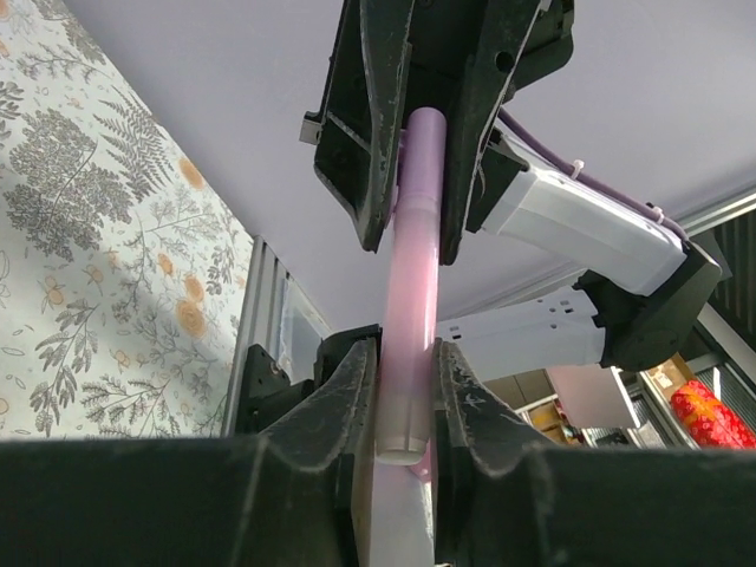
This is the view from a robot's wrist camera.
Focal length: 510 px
- What would you say the width of the pink pen located at (412, 288) is?
- 0.5 inches
